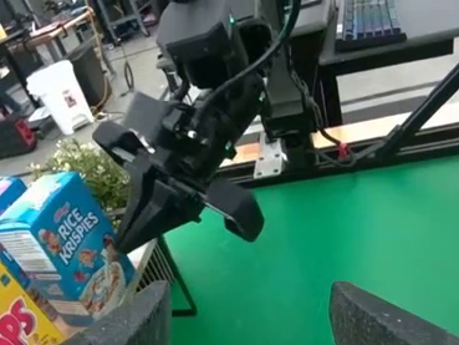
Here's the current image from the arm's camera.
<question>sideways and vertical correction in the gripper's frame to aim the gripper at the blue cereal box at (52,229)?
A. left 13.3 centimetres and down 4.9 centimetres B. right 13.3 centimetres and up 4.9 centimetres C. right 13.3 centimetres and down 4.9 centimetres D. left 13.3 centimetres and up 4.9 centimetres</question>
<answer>A</answer>
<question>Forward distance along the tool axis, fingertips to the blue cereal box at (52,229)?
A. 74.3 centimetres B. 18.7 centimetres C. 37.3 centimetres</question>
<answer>B</answer>
